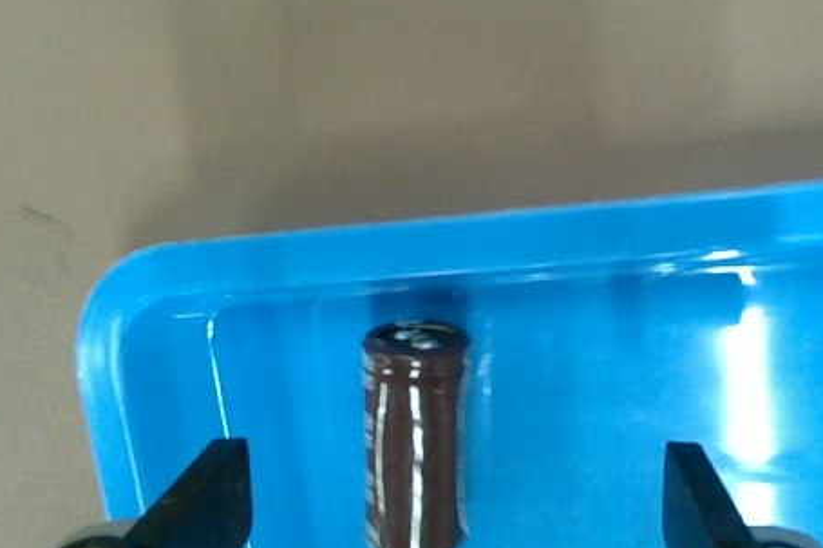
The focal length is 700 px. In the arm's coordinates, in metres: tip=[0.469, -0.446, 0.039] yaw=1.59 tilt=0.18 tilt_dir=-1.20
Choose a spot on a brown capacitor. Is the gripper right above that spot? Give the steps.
Brown capacitor: at (415, 445)
Where the gripper would land: (491, 403)
Offset right in the image ≈ -0.016 m
Offset up in the image ≈ -0.003 m
Image right, in the arm's axes = (cos(yaw), sin(yaw)) = (cos(1.59), sin(1.59)) = (-0.019, 1.000)
Image up, in the arm's axes = (-sin(yaw), cos(yaw)) = (-1.000, -0.019)
Move = offset right × image right + offset up × image up = -0.016 × (-0.019, 1.000) + (-0.003) × (-1.000, -0.019) = (0.003, -0.016) m
Target = tip + move = (0.469, -0.446) + (0.003, -0.016) = (0.472, -0.462) m
Distance to move = √(0.003² + (-0.016)²) = 0.016 m
Lined up (within 0.02 m)? 0.016 < 0.02, so yes
